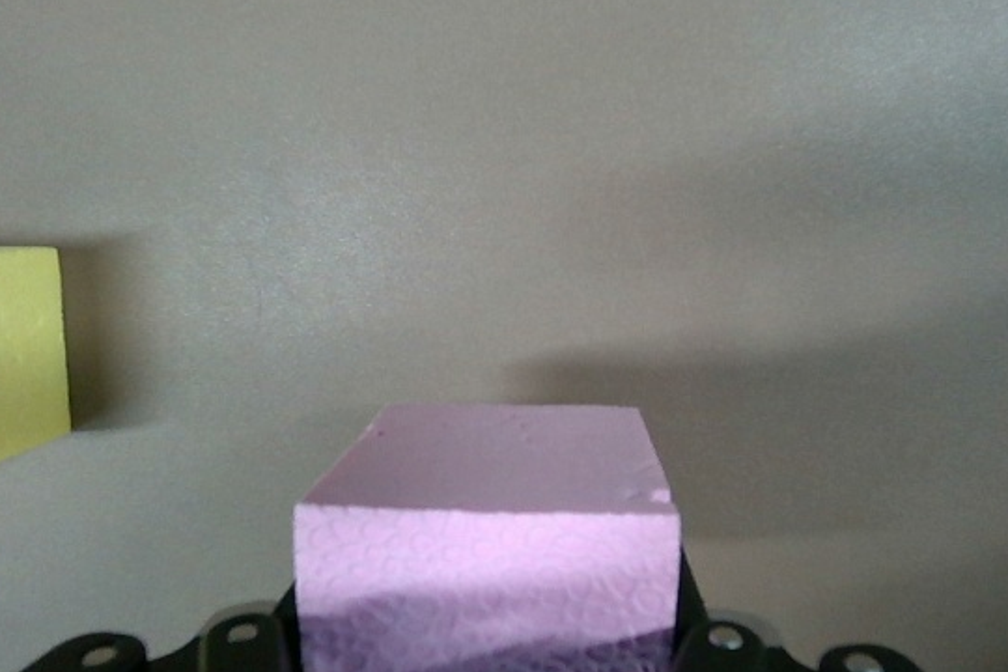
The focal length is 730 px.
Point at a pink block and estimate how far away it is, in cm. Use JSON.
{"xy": [488, 549], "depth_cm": 11.7}
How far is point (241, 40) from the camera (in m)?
0.22
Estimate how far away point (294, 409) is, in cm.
23.4
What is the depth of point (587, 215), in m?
0.22
